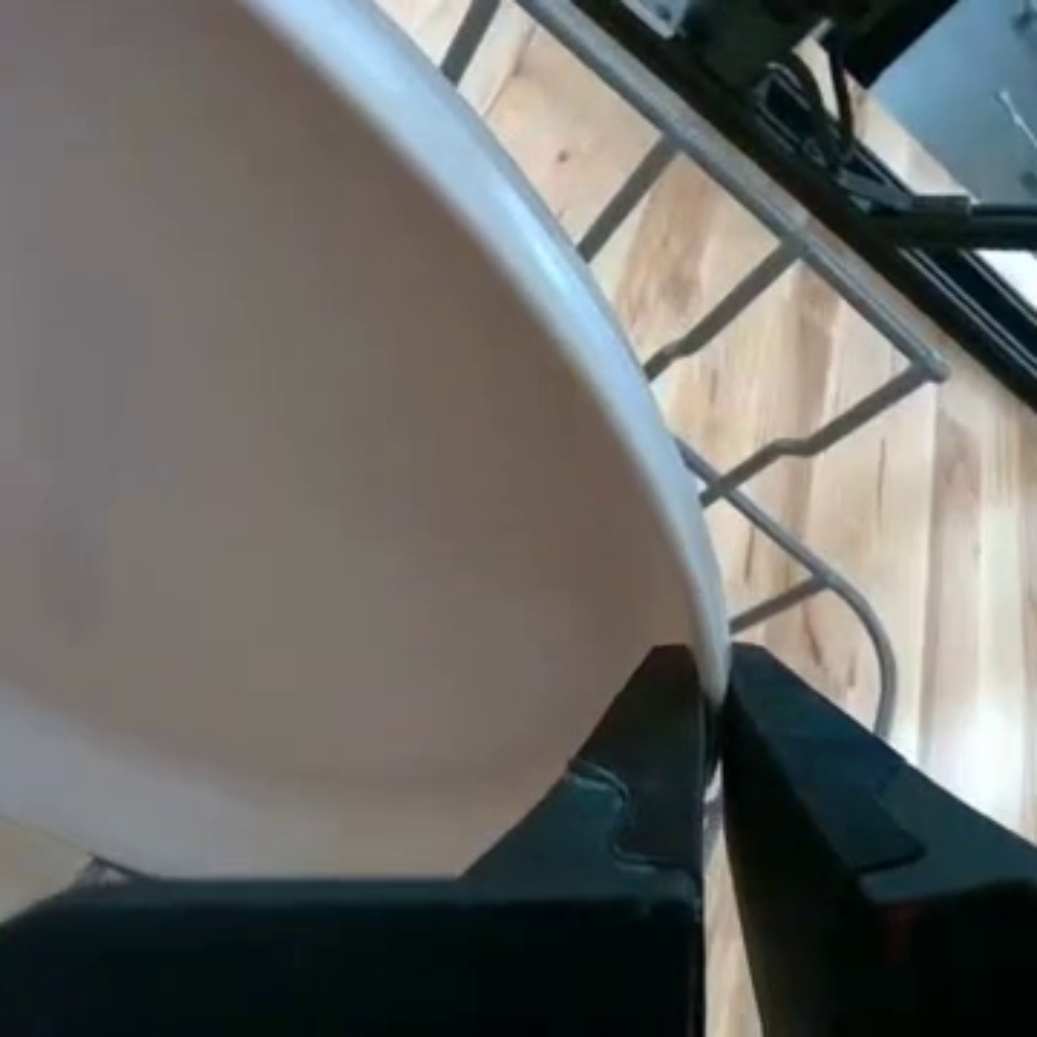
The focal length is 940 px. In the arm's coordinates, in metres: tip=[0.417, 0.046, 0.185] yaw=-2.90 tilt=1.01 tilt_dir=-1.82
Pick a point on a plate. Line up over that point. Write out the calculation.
Plate: at (203, 531)
Where the gripper would land: (498, 773)
Error right in the picture ≈ -0.048 m
Error up in the picture ≈ 0.030 m
Picture right, in the arm's axes = (cos(yaw), sin(yaw)) = (cos(-2.90), sin(-2.90)) = (-0.971, -0.239)
Picture up, in the arm's axes = (-sin(yaw), cos(yaw)) = (0.239, -0.971)
Move = error right × picture right + error up × picture up = -0.048 × (-0.971, -0.239) + 0.030 × (0.239, -0.971) = (0.054, -0.018) m
Target = tip + move = (0.417, 0.046) + (0.054, -0.018) = (0.471, 0.028) m
Length of the move = √(0.054² + (-0.018)²) = 0.057 m
Lined up before moving (within 0.02 m)? 0.057 ≥ 0.02, so no
